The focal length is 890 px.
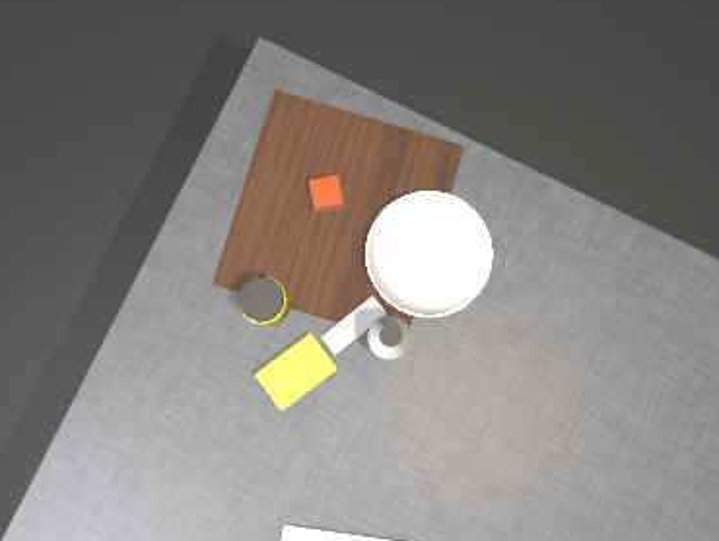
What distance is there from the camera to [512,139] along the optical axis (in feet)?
7.478

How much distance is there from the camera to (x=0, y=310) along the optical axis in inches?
88.77

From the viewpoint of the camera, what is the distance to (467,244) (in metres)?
1.352

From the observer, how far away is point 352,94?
4.566 feet

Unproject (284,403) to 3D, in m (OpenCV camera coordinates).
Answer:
(-0.110, 0.196, 1.307)

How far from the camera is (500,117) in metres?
2.286

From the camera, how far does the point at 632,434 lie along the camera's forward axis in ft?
4.364

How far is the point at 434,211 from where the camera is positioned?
135.3cm

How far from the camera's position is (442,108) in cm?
229.1

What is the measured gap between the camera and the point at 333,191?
1.330m
